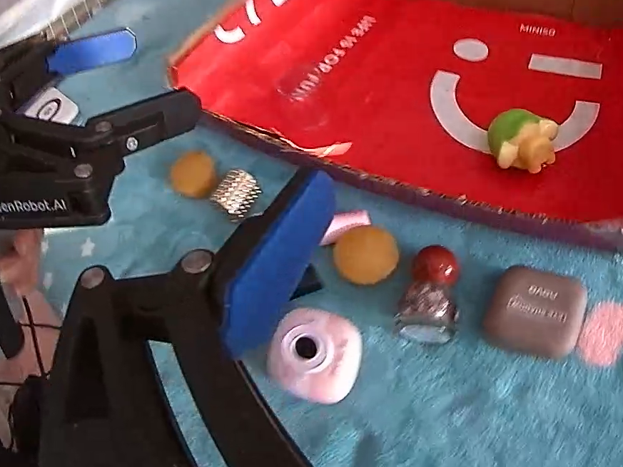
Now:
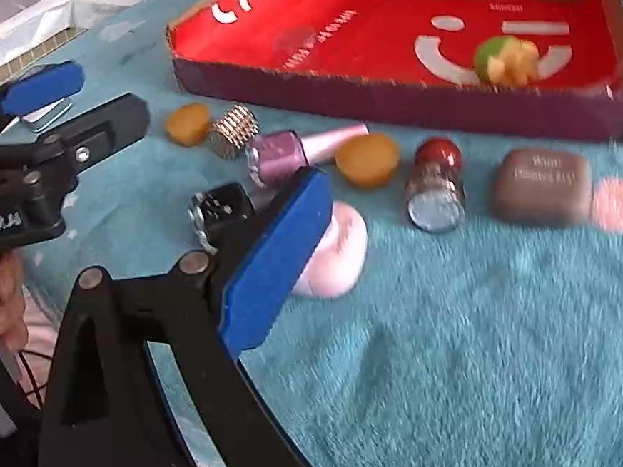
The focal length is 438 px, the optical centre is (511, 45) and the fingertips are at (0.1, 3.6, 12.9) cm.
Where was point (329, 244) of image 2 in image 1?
[326, 366]
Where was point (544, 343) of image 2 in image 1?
out of view
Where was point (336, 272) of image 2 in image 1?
[331, 388]
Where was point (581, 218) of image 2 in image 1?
[566, 352]
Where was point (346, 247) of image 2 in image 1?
[341, 368]
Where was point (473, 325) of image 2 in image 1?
[449, 443]
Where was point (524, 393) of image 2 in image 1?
out of view
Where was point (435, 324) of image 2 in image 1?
[417, 437]
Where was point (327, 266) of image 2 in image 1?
[324, 385]
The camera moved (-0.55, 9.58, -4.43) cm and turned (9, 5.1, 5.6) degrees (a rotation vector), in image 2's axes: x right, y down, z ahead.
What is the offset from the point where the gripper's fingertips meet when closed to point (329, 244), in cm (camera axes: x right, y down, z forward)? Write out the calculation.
Same point in image 1: (326, 366)
Lens distortion: too large to triangulate
Depth by eye ~ 15.9 cm
Right of the camera ~ -7.6 cm
Down from the camera ~ 8.4 cm
Offset = (right, down, depth) - fingertips = (-7.6, 8.4, 15.9) - (0.1, 3.6, 12.9) = (-7.7, 4.8, 3.0) cm
If I closed now, would that point be between the fingertips? no
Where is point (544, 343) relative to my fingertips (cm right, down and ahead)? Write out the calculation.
Same point in image 1: out of view, so can't triangulate
Depth by eye ~ 14.3 cm
Right of the camera ~ 1.3 cm
Down from the camera ~ 11.7 cm
Offset = (right, down, depth) - fingertips = (1.3, 11.7, 14.3) - (0.1, 3.6, 12.9) = (1.2, 8.1, 1.4) cm
If I closed now, would that point be between the fingertips? no
